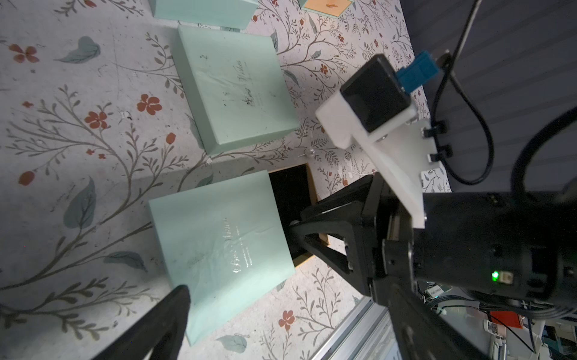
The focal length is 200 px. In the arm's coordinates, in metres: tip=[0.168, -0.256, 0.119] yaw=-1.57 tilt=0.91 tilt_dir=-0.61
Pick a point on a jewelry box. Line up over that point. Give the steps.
Jewelry box: at (218, 249)
Where the gripper would land: (235, 273)
Error right in the image ≈ -0.013 m
Error up in the image ≈ 0.016 m
Image right, in the arm's axes = (cos(yaw), sin(yaw)) = (cos(-1.57), sin(-1.57)) = (0.001, -1.000)
Image up, in the arm's axes = (-sin(yaw), cos(yaw)) = (1.000, 0.001)
Move = error right · image right + error up · image up = -0.013 · (0.001, -1.000) + 0.016 · (1.000, 0.001) = (0.016, 0.013) m
Target = tip + move = (0.168, -0.256) + (0.016, 0.013) = (0.184, -0.243) m
Distance to move = √(0.016² + 0.013²) = 0.021 m
Lined up already (within 0.02 m)? 0.021 ≥ 0.02, so no
